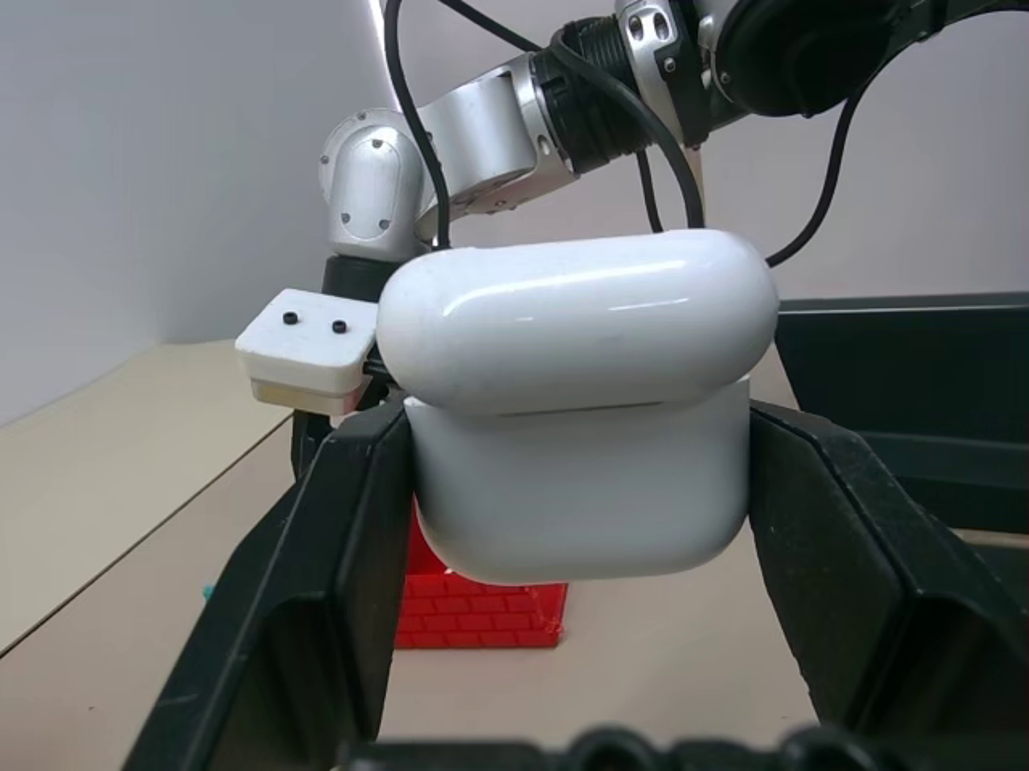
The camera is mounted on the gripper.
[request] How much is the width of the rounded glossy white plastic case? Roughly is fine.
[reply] about 2 in
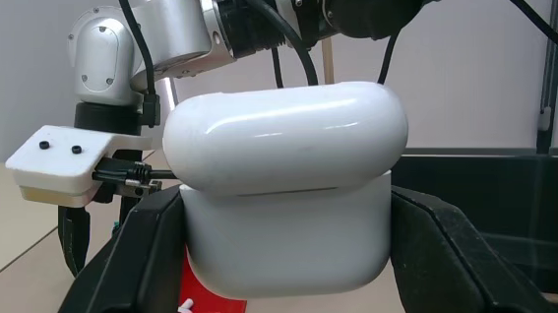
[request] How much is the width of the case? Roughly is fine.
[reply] about 2 in
